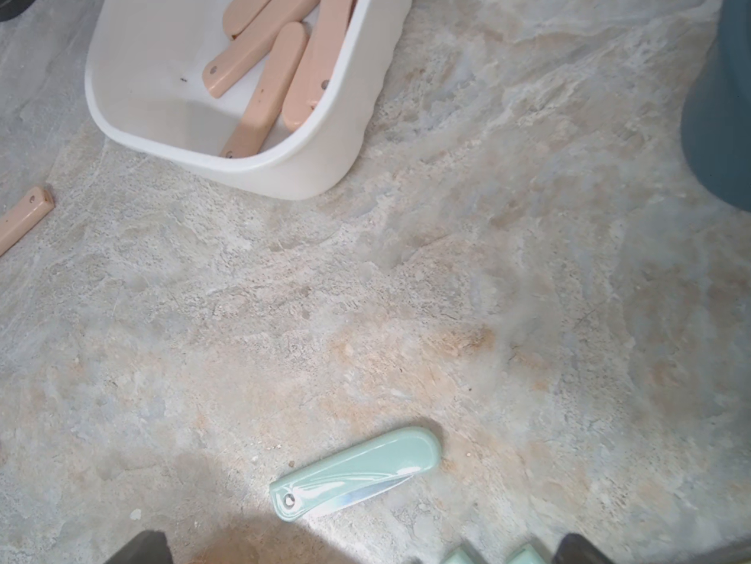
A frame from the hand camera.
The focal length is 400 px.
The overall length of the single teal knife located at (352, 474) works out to 10.2 cm.
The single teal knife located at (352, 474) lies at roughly 21.4 cm from the camera.
